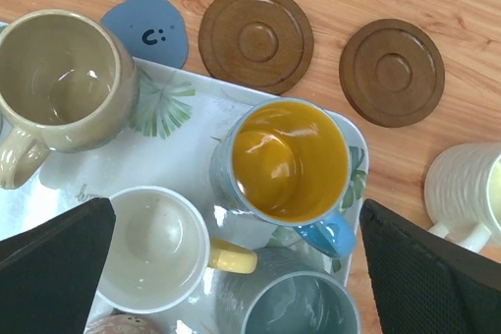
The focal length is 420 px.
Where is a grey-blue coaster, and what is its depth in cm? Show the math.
Pixel: (143, 21)
Endpoints: (125, 1), (184, 63)
Span in pixels = √((184 − 125)² + (63 − 1)²) = 86 px
Physical span ≈ 7.9 cm
Depth = focal length × physical span ÷ span in pixels = 420 × 7.9 ÷ 86 = 38.6 cm
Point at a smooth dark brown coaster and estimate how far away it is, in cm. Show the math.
Pixel: (256, 32)
Endpoints: (201, 21), (312, 51)
Span in pixels = √((312 − 201)² + (51 − 21)²) = 115 px
Physical span ≈ 10.9 cm
Depth = focal length × physical span ÷ span in pixels = 420 × 10.9 ÷ 115 = 39.8 cm
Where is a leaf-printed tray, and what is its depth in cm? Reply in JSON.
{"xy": [190, 108], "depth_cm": 38.7}
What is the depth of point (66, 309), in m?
0.112
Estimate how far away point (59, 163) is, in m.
0.362
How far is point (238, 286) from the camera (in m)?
0.326
